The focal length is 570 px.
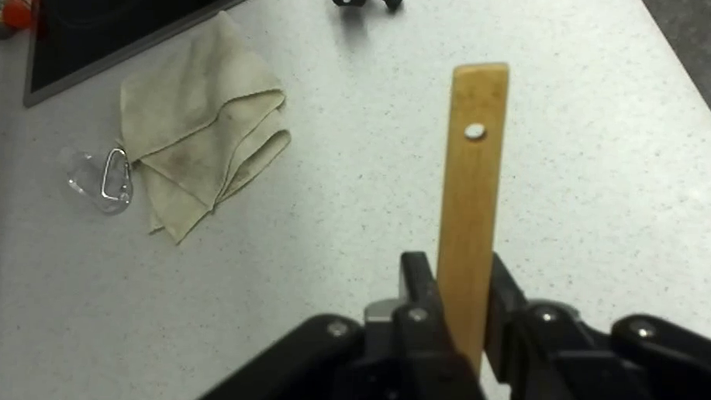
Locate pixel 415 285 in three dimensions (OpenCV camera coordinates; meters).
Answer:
(0.015, 0.022, 0.146)

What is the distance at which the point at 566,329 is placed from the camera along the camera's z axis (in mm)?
122

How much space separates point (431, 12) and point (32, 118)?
434 millimetres

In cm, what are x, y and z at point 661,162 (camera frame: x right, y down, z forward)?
(18.0, -2.2, 34.1)

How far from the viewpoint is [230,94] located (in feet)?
1.535

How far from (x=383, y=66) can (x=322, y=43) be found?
0.066 meters

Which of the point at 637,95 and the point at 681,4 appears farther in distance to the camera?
the point at 681,4

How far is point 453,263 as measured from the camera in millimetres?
141

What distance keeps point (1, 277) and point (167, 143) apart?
205 mm

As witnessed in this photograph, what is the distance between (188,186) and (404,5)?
9.06 inches

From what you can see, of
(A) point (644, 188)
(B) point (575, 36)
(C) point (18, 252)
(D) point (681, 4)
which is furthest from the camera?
(D) point (681, 4)

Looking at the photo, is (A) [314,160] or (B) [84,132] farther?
(B) [84,132]

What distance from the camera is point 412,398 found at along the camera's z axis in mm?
94

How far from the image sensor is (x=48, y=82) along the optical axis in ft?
2.015

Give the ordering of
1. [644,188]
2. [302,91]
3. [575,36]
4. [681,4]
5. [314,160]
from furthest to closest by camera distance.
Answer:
[681,4] > [302,91] > [314,160] > [575,36] > [644,188]

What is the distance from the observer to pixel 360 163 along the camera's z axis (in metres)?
0.420

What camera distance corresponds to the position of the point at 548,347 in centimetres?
11.2

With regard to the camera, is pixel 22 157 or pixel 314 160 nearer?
pixel 314 160

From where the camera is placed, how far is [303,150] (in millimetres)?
445

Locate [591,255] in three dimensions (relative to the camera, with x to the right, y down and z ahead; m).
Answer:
(0.137, 0.032, 0.334)

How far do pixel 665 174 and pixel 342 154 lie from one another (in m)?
0.213

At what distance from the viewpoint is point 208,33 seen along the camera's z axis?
0.508 metres

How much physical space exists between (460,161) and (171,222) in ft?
1.216
